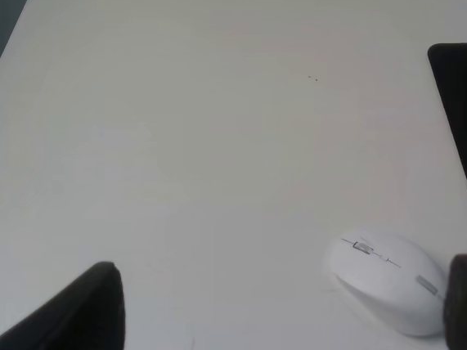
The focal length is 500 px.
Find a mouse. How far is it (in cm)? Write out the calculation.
Position in the image: (392, 280)
Endpoints: (369, 310), (420, 248)
Apparent size = sqrt((420 - 369)^2 + (310 - 248)^2) = 80 px
Physical size: about 6.2 cm
Depth = focal length * physical size / apparent size = 500 * 6.2 / 80 = 38.8 cm
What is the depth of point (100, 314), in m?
0.098
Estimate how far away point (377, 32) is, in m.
0.595
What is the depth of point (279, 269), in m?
0.405
